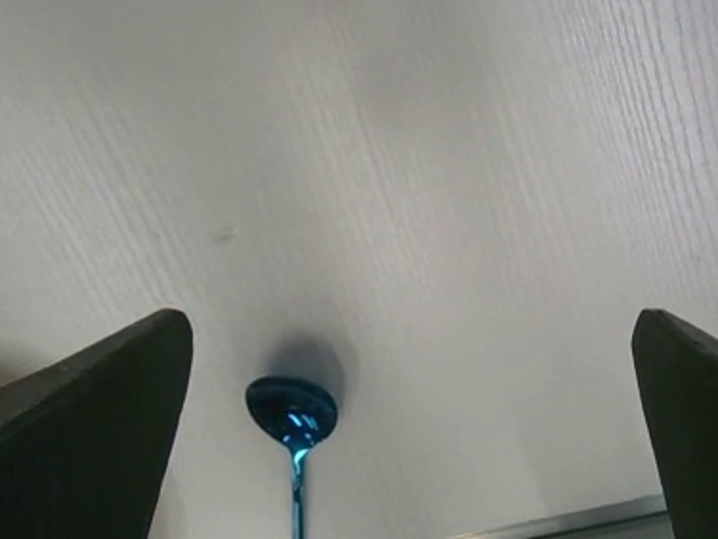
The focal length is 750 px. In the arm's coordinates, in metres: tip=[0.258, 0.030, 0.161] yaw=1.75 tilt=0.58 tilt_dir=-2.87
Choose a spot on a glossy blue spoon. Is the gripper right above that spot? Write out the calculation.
Glossy blue spoon: at (295, 411)
Where the gripper would land: (437, 158)
Gap right in the image ≈ -0.056 m
Gap up in the image ≈ -0.104 m
Image right, in the arm's axes = (cos(yaw), sin(yaw)) = (cos(1.75), sin(1.75)) = (-0.178, 0.984)
Image up, in the arm's axes = (-sin(yaw), cos(yaw)) = (-0.984, -0.178)
Move = gap right × image right + gap up × image up = -0.056 × (-0.178, 0.984) + (-0.104) × (-0.984, -0.178) = (0.112, -0.037) m
Goal = tip + move = (0.258, 0.030) + (0.112, -0.037) = (0.370, -0.007) m
Distance to move = √(0.112² + (-0.037)²) = 0.118 m
Lined up (within 0.02 m)? 0.118 ≥ 0.02, so no
